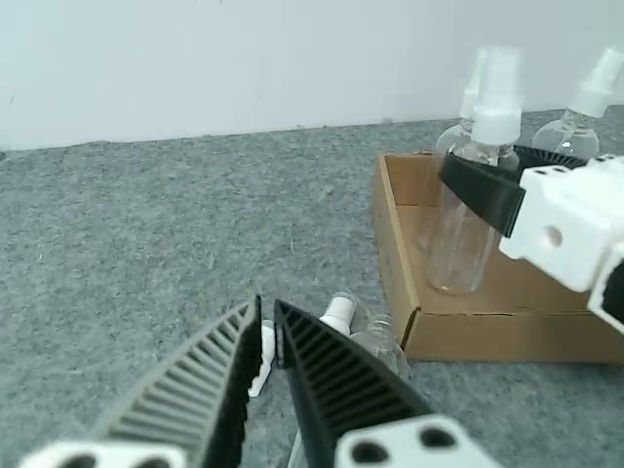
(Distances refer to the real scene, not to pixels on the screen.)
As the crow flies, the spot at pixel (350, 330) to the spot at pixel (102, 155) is 307 mm.
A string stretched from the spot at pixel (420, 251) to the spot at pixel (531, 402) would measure 131 mm.
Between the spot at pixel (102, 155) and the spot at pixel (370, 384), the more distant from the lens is the spot at pixel (102, 155).
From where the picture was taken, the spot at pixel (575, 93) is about 285 mm away.
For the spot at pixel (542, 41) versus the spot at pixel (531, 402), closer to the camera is the spot at pixel (531, 402).
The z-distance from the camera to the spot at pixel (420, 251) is 348 mm.
